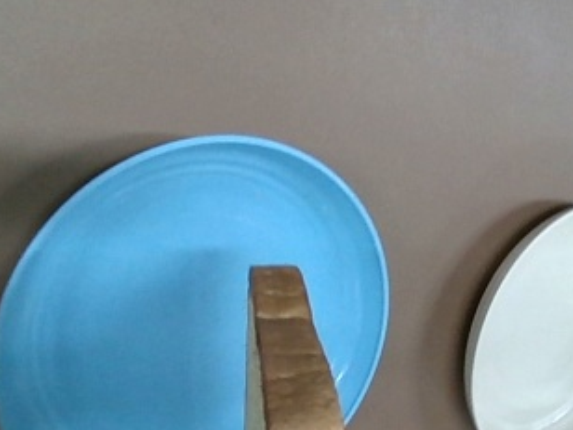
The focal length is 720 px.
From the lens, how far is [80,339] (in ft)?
1.098

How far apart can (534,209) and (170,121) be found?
264mm

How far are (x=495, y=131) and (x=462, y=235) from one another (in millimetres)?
68

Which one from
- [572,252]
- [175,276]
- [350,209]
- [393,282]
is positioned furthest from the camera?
[572,252]

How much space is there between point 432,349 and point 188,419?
0.171m

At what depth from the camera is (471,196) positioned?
1.464ft

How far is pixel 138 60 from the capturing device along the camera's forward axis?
326mm

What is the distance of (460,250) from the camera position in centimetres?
45.1

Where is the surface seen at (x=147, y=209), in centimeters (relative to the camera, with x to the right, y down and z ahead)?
(-6.2, -0.2, 33.6)

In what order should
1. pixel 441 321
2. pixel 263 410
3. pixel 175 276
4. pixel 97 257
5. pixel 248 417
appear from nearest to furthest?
pixel 263 410, pixel 248 417, pixel 97 257, pixel 175 276, pixel 441 321

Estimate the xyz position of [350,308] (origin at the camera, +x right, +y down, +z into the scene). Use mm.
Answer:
(36, 53, 402)

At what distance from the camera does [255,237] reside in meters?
0.369

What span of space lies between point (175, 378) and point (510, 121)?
0.256 m

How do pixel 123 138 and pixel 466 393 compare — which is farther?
pixel 466 393

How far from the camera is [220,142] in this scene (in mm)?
337

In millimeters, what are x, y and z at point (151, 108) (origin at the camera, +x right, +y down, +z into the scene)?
(-59, -47, 333)

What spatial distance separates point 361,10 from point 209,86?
92 millimetres

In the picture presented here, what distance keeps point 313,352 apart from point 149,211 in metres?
0.168

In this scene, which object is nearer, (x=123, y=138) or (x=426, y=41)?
(x=123, y=138)

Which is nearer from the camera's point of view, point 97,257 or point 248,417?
point 248,417

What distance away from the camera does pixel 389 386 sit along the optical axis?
0.449 m

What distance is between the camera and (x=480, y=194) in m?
0.450

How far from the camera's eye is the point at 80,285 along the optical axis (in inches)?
12.93
